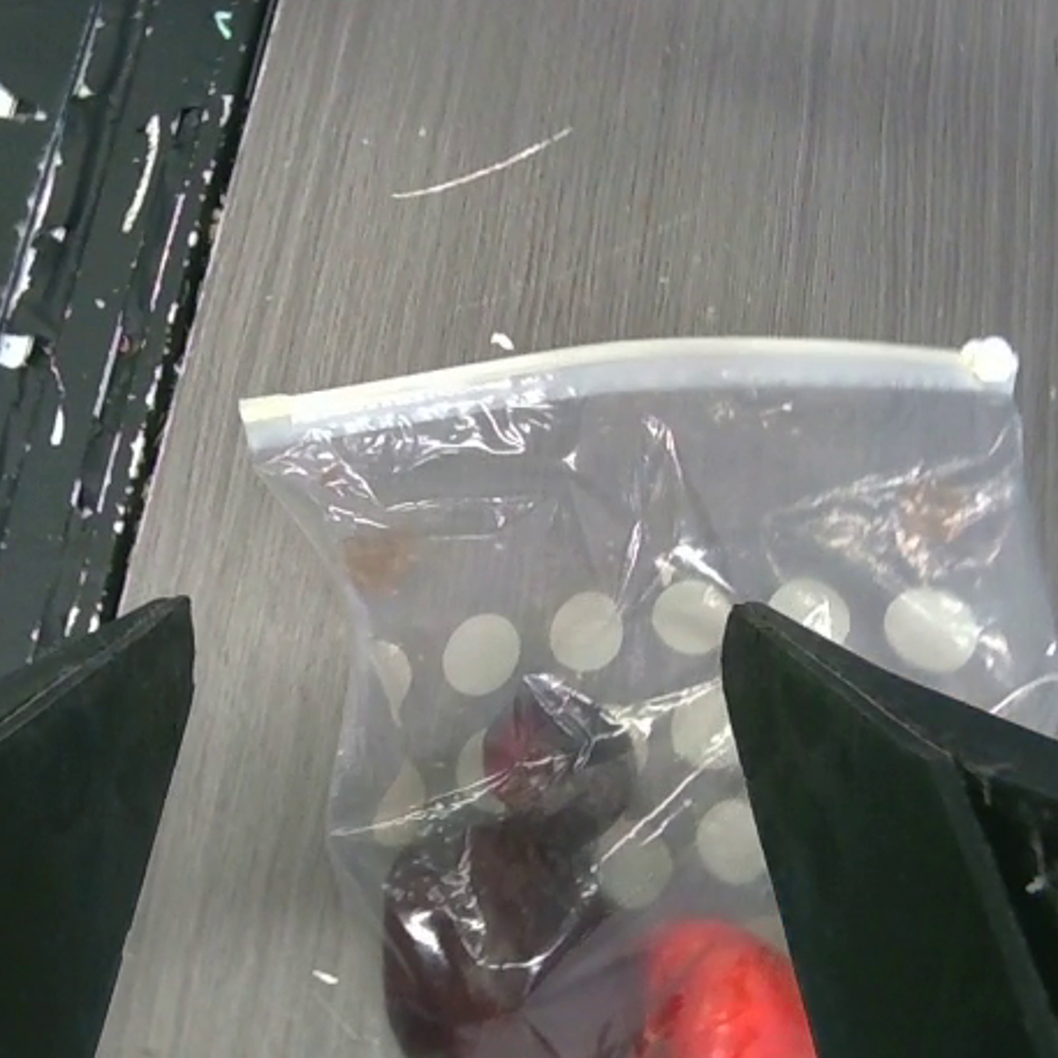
Query: Drawing a vertical line through the red fruit seen at (x=723, y=989), how many of the dark fruit seen at (x=559, y=758) and the red fruit seen at (x=723, y=989) lie strictly to its left in the picture: one or none?
A. one B. none
Result: A
Query: Suppose the dark fruit seen at (x=559, y=758) leans over sideways onto the red fruit seen at (x=723, y=989). Which side of the dark fruit seen at (x=559, y=758) should be propped, left or right, camera's view?
A. left B. right
Result: B
